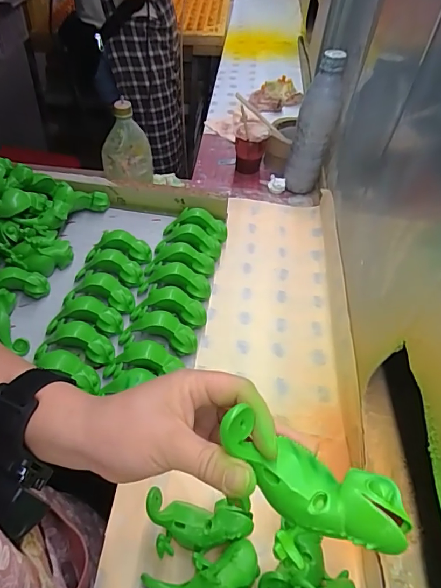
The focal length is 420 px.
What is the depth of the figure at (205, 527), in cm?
38.6
